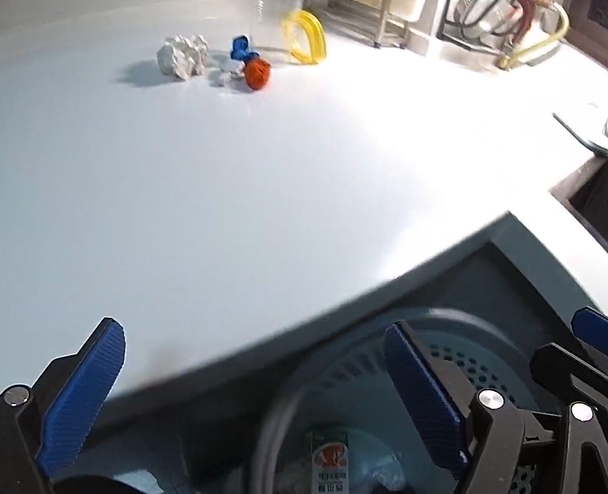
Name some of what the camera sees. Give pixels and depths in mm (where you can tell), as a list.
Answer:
- orange-and-blue wrapper (255, 70): 325 mm
- white counter (196, 197): 217 mm
- clear cup (279, 9)
- grey perforated trash bin (461, 350): 293 mm
- crumpled white paper ball (184, 56): 317 mm
- green-and-white carton (330, 473): 371 mm

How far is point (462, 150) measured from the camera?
1.078 feet

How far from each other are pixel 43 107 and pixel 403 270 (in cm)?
35.3

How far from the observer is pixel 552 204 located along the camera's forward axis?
30.1cm

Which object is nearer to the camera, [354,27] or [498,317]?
[498,317]

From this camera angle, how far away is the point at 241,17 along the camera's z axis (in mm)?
564

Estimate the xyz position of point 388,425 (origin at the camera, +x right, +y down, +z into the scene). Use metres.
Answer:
(0.106, 0.213, 0.388)

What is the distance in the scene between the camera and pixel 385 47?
21.74 inches

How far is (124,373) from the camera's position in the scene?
136mm

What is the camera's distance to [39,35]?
38.5 cm

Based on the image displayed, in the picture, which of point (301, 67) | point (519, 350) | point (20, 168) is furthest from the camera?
point (301, 67)

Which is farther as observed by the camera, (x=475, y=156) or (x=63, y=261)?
(x=475, y=156)

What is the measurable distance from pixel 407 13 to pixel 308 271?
0.489m

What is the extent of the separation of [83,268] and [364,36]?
1.889 feet

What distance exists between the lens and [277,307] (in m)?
0.175

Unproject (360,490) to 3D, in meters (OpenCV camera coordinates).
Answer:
(0.079, 0.295, 0.364)

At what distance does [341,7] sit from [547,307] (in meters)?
0.676

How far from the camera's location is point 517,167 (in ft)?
1.098
